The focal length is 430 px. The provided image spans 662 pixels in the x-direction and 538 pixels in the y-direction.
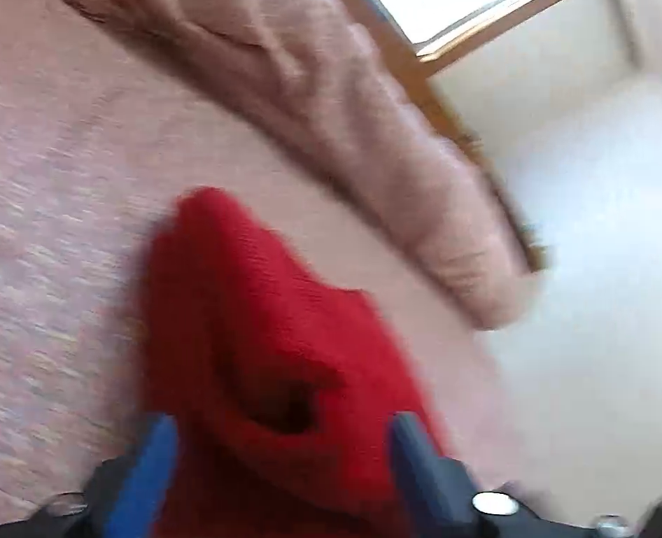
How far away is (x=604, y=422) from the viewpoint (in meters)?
1.581

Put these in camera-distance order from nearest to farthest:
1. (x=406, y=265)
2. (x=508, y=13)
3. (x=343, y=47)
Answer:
(x=343, y=47) → (x=406, y=265) → (x=508, y=13)

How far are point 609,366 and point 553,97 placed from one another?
2025 mm

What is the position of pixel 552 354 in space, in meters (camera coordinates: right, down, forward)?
(1.126, 0.398, 1.938)

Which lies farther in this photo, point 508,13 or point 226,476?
point 508,13

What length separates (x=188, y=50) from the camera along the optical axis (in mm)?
460

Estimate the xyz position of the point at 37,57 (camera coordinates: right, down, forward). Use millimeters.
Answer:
(-223, -176, 253)

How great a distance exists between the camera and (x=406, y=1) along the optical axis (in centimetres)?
243.7

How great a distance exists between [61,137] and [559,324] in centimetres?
225.6

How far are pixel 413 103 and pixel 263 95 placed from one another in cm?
212.3

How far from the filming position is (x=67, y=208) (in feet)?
0.717

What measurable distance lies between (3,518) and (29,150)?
20.8cm

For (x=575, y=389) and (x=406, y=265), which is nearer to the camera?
(x=406, y=265)

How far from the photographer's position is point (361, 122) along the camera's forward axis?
0.600m

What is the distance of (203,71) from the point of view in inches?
19.39

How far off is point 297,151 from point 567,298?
195.5 cm

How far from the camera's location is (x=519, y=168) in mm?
2720

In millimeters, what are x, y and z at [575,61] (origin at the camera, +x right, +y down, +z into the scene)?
(1830, -1552, 2541)

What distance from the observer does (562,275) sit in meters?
2.125

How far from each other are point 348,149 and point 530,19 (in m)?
2.753

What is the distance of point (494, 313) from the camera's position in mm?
1124

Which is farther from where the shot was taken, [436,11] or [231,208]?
[436,11]

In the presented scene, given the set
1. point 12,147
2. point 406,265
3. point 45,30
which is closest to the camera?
point 12,147
